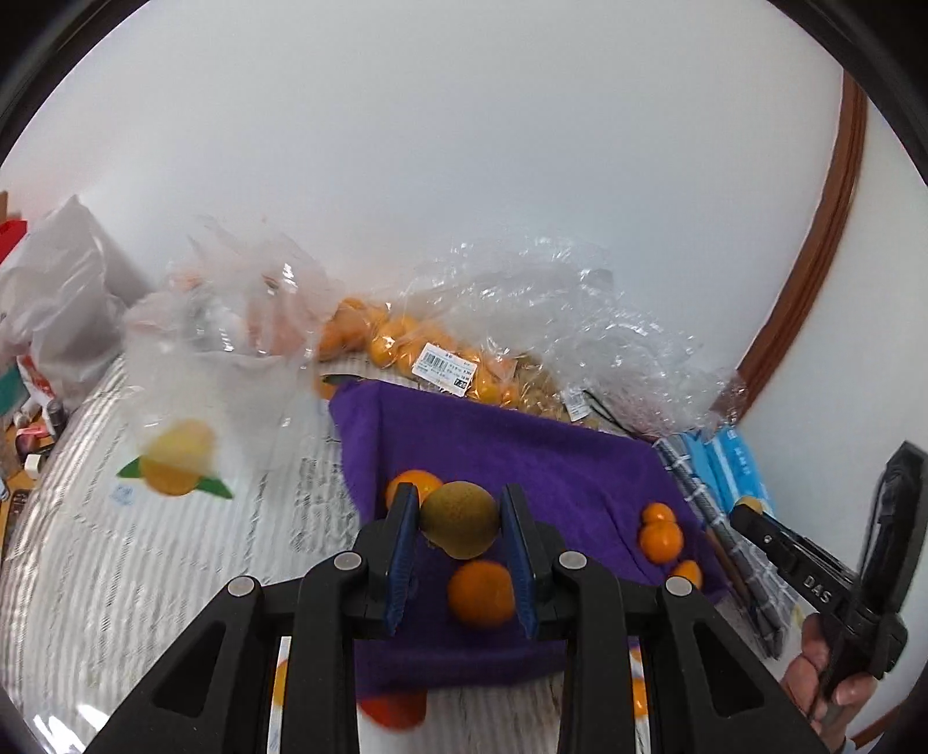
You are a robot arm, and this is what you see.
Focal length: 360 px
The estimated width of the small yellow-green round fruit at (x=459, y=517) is 1.1 inches.
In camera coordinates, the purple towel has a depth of 12.9 inches.
